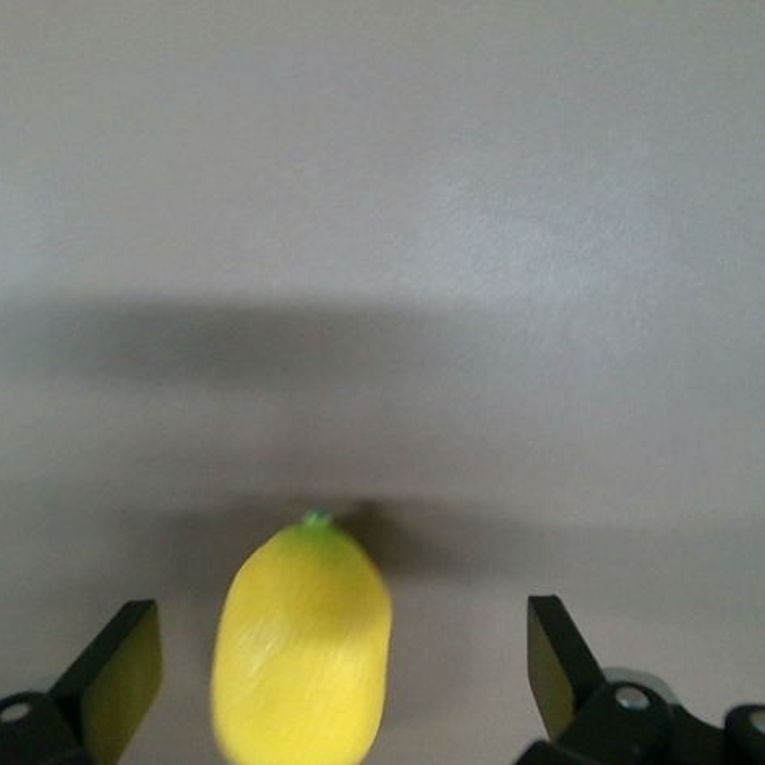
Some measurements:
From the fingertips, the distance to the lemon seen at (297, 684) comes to 4.3 centimeters.
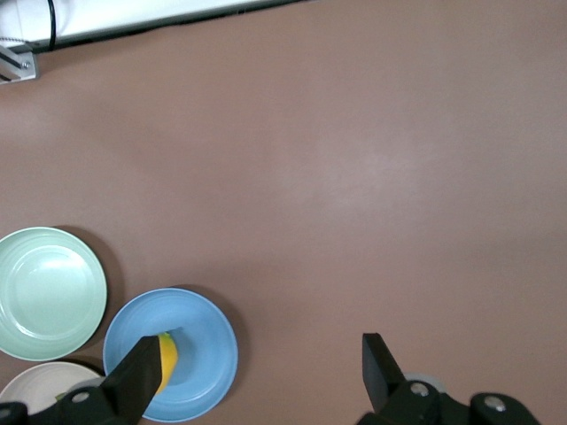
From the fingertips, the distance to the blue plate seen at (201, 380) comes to 42.0 centimeters.
